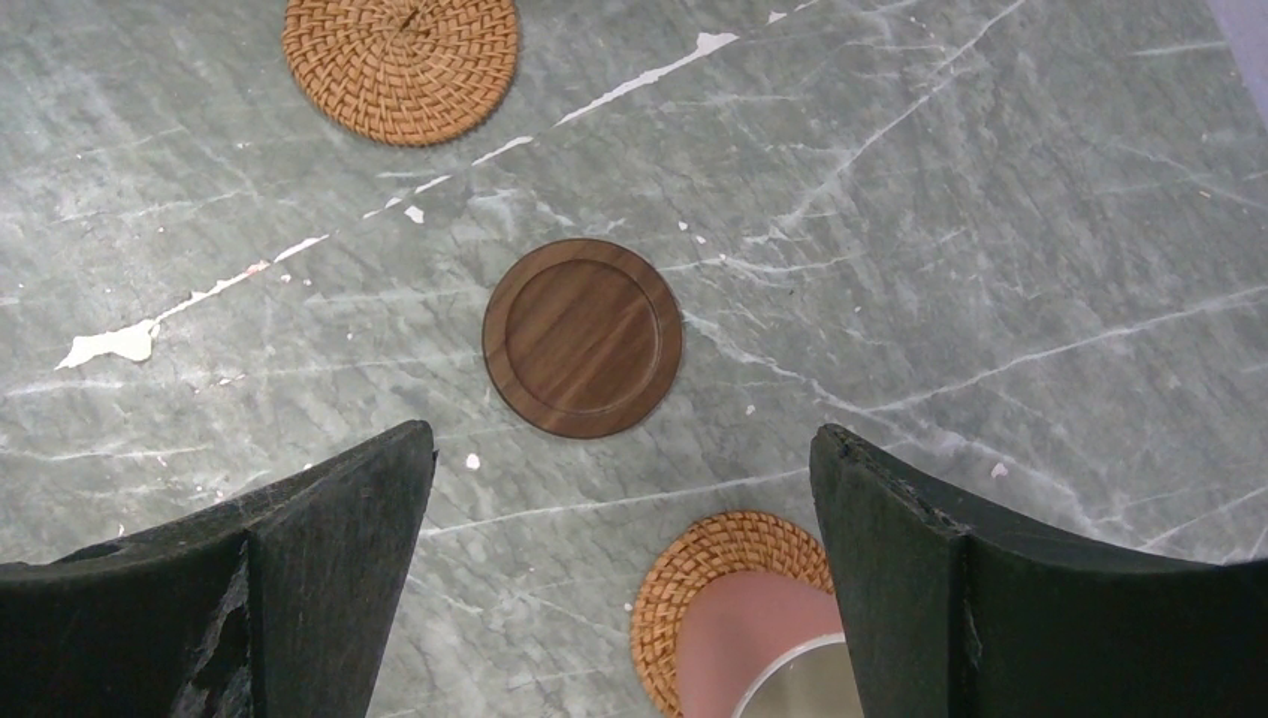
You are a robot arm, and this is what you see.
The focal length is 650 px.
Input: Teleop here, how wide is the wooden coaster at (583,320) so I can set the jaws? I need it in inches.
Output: 3.5 in
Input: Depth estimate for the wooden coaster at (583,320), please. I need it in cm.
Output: 29.3 cm
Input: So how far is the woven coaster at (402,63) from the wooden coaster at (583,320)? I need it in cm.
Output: 13.7 cm
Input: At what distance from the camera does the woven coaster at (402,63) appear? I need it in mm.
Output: 282 mm
